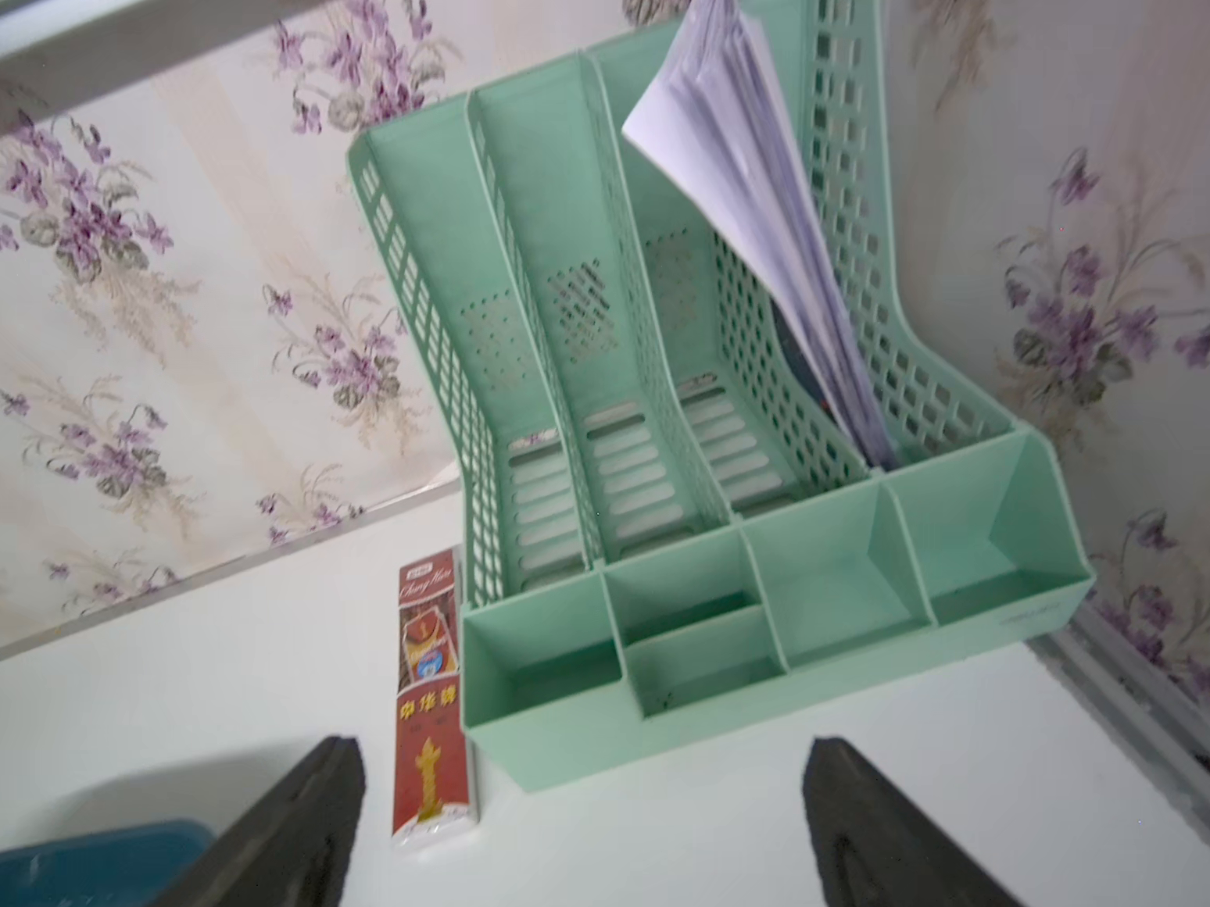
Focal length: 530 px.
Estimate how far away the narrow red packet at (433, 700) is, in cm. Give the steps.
True span ≈ 19.2 cm
Opposite edges: (430, 833), (438, 552)
Apparent span = √((438 - 430)² + (833 - 552)²) = 281 px
Depth = focal length × true span / apparent span = 530 × 19.2 / 281 = 36.2 cm
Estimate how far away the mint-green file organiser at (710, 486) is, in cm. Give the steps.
True span ≈ 41.4 cm
Opposite edges: (594, 48), (797, 708)
Apparent span = √((797 - 594)² + (708 - 48)²) = 691 px
Depth = focal length × true span / apparent span = 530 × 41.4 / 691 = 31.8 cm
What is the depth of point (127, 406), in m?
0.462
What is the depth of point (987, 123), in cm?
32.6
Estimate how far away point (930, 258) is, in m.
0.399
